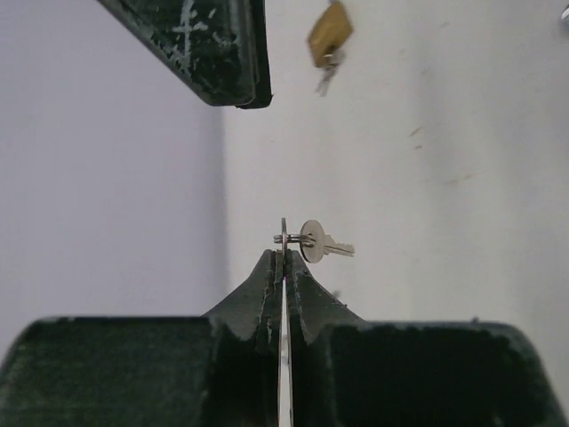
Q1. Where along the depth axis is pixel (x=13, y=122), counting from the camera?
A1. 58.2 centimetres

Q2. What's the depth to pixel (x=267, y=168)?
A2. 59.3 centimetres

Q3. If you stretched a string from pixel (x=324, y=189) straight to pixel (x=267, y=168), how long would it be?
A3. 16.3 centimetres

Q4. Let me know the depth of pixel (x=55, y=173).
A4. 60.0 centimetres

